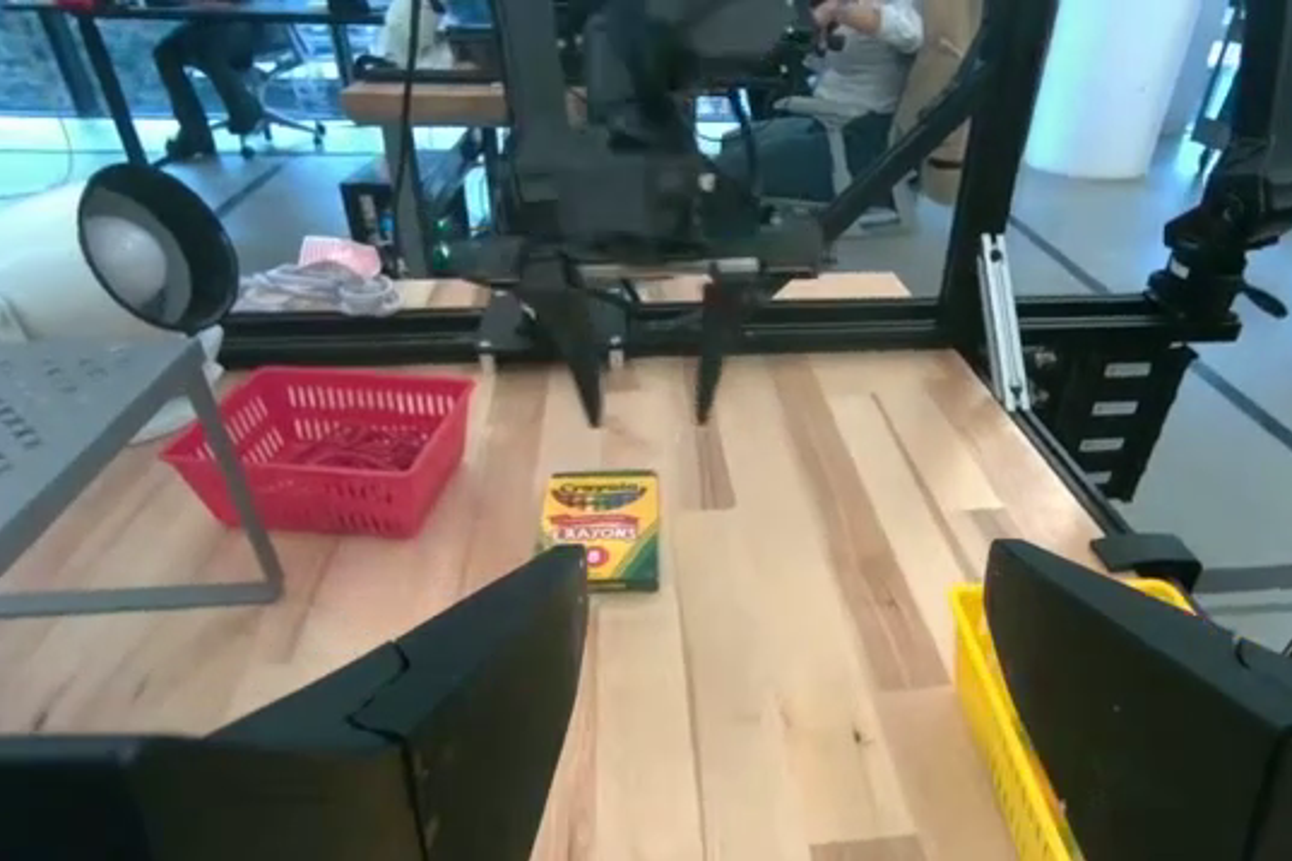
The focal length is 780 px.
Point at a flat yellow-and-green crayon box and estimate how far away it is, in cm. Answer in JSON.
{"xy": [602, 523], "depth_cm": 47.8}
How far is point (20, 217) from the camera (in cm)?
46.7
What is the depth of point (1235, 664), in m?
0.069
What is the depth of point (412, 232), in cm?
200.5
